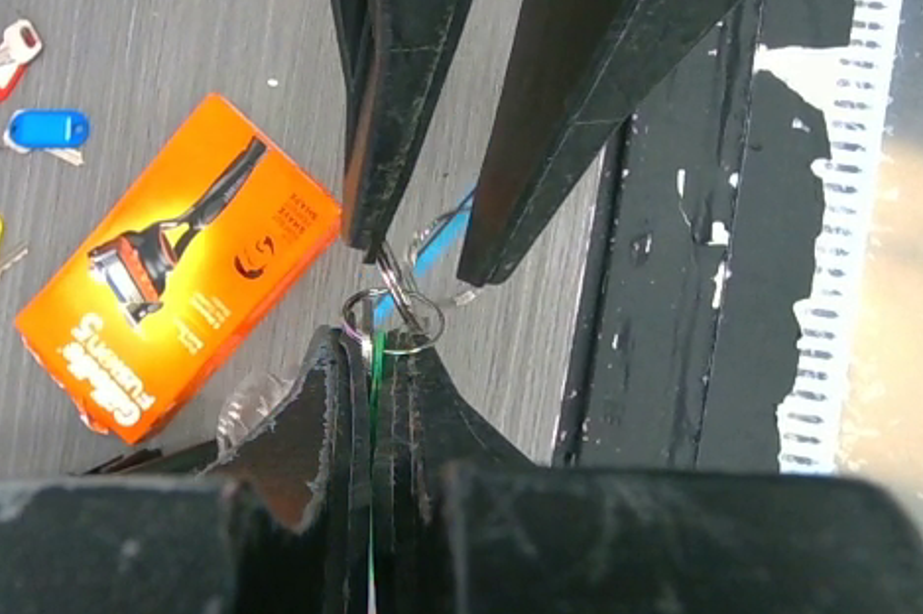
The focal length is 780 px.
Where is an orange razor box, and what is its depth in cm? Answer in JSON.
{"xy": [180, 268], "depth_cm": 42.2}
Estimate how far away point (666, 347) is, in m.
0.408
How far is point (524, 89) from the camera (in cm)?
13.5
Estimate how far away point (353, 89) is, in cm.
14.2
